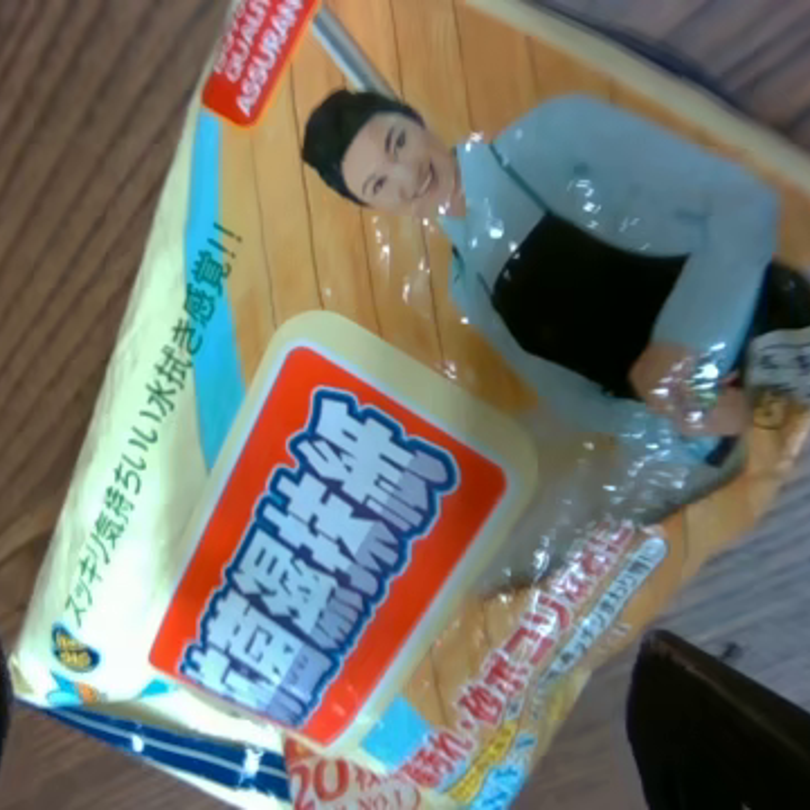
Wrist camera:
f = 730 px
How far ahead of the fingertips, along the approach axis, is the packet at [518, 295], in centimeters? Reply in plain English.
The fingertips would draw even with the packet at [518, 295] after a forward move of 4.2 cm.
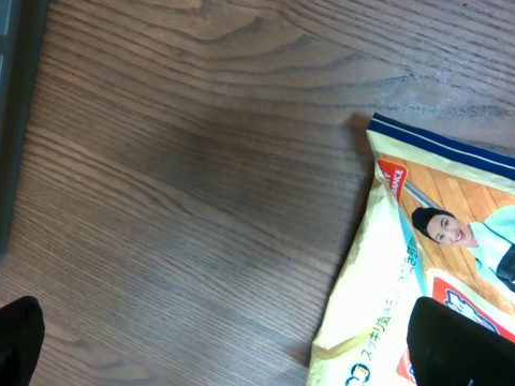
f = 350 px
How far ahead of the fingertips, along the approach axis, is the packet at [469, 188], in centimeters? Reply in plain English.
The fingertips would draw even with the packet at [469, 188] after a forward move of 10.3 cm.
